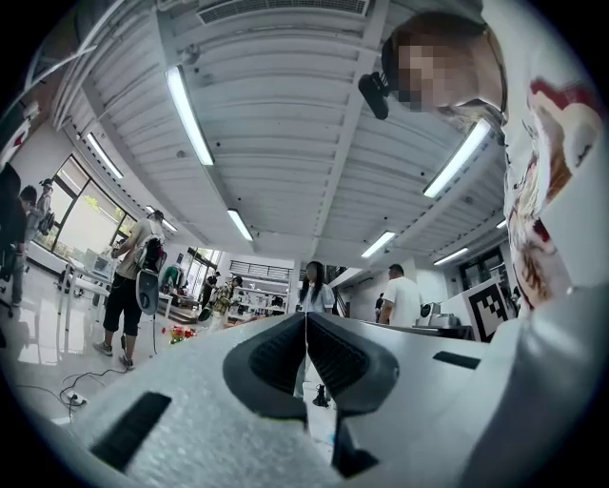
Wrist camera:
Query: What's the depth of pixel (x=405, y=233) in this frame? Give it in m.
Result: around 2.98 m
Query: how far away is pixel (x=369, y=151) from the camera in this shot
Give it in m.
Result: around 1.58 m
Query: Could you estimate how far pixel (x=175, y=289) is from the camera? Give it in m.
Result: around 4.59 m
